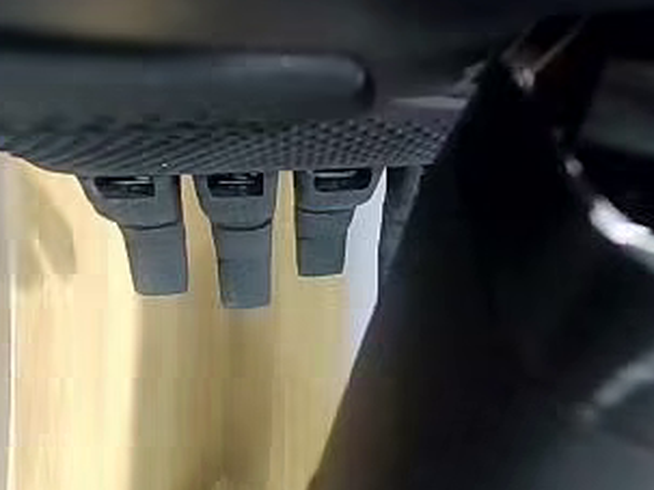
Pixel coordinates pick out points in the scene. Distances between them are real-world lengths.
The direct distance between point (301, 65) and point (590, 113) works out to 26 millimeters.
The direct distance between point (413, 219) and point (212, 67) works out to 25 millimeters.
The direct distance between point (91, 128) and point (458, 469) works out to 55 millimeters.
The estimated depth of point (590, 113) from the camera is 54 millimeters.
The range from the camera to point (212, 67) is 61 millimeters.
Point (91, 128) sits 76 millimeters from the camera.
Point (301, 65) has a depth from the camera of 61 millimeters.
